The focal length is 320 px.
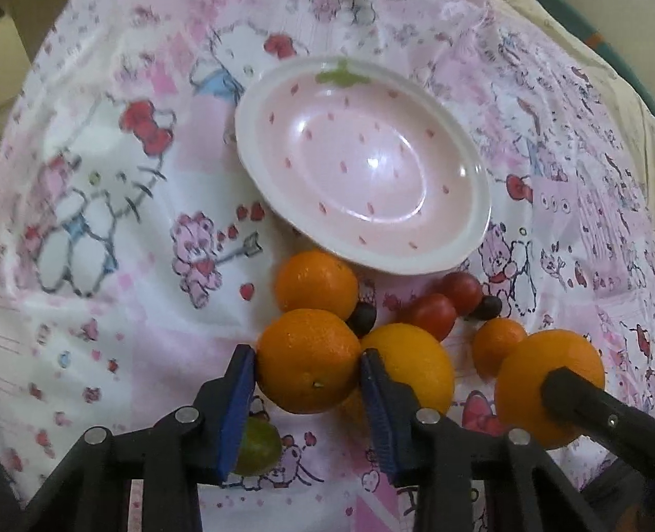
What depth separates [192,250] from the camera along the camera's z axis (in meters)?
0.159

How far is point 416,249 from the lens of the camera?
0.203 metres

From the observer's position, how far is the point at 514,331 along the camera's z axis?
18.2cm

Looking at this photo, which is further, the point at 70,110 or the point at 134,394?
the point at 70,110

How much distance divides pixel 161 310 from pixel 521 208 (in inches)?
11.49

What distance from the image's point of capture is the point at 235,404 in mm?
84

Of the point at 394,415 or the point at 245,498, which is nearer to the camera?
the point at 394,415

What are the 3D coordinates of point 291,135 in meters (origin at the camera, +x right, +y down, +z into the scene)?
(-0.025, -0.095, 0.213)

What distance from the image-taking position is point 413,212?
228 mm

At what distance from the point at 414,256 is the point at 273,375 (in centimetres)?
12.1

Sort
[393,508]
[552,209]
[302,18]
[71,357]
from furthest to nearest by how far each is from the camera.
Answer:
1. [552,209]
2. [302,18]
3. [393,508]
4. [71,357]

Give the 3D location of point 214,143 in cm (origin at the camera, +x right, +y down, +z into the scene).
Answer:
(-7.0, -7.7, 17.9)

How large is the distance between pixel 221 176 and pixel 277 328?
10.7 cm

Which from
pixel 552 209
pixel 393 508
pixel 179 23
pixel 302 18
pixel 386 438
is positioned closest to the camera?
pixel 386 438

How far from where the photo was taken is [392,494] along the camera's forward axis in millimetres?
143

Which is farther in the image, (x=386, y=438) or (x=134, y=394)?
(x=134, y=394)

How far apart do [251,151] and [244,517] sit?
7.96 inches

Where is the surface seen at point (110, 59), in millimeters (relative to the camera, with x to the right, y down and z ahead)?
(-166, -166, 164)

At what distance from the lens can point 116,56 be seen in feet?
0.541

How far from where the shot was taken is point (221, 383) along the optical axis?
0.090 metres

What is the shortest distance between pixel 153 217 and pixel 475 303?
20.6 cm

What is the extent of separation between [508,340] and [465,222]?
0.301 feet

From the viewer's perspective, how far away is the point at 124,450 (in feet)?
0.191
